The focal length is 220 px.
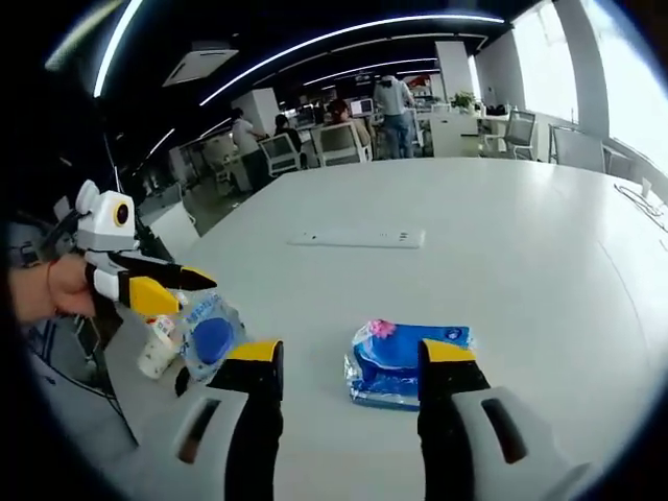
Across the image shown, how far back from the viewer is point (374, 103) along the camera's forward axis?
2839mm

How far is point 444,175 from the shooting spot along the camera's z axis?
652 mm

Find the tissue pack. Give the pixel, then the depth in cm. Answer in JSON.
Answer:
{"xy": [402, 365], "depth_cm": 20.4}

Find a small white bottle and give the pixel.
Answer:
[157, 347]

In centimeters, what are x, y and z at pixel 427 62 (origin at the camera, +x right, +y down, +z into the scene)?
(191.4, -422.7, 355.0)

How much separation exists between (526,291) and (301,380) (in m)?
0.34

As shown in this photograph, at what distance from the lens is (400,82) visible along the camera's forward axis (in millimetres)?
2044

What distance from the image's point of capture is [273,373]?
0.07 meters

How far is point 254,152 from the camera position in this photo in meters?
3.04

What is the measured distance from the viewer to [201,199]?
396.3 centimetres

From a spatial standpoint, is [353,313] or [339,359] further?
[353,313]

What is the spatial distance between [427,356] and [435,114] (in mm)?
3290

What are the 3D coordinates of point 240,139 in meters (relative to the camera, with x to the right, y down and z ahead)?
(-1.639, -1.632, 2.894)

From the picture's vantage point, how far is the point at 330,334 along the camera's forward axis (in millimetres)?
284

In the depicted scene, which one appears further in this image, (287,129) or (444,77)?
(444,77)

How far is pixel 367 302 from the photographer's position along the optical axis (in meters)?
0.32

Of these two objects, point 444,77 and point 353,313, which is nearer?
point 353,313

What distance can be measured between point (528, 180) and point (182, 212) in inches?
97.56

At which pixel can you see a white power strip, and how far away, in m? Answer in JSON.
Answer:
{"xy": [360, 238], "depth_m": 0.459}

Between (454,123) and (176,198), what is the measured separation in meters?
3.78
